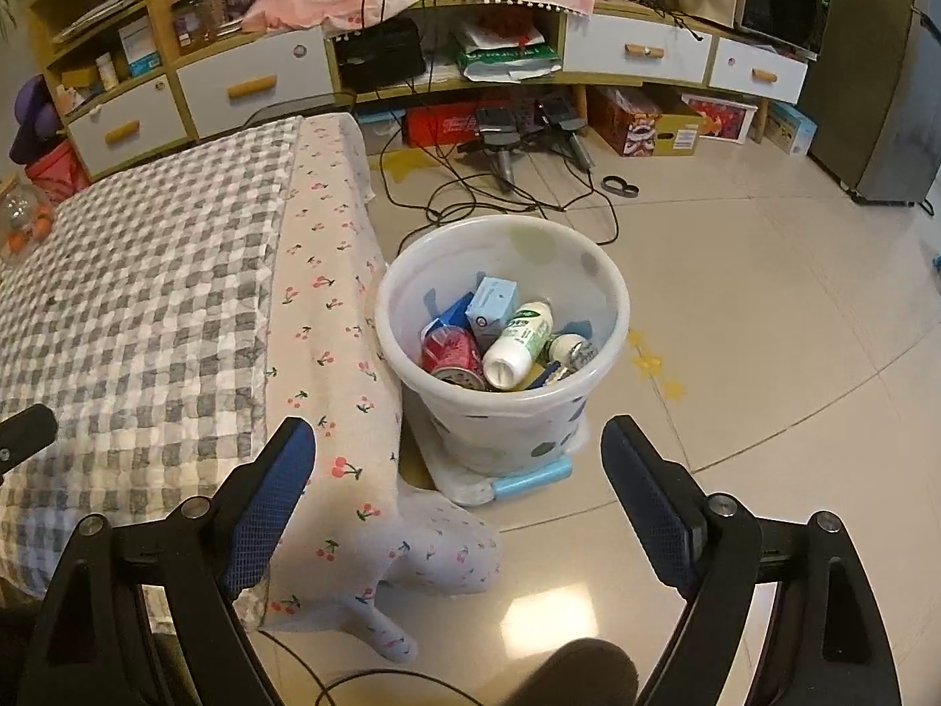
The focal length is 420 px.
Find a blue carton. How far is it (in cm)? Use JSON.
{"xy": [495, 300], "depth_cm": 37.4}
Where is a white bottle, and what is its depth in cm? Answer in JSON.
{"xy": [507, 364], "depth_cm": 31.5}
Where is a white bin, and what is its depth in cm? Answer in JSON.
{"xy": [499, 434], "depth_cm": 29.4}
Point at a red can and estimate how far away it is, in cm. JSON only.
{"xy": [450, 352], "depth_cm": 32.9}
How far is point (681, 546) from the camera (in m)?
0.061
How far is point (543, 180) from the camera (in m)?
0.930
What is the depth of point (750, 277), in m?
0.719
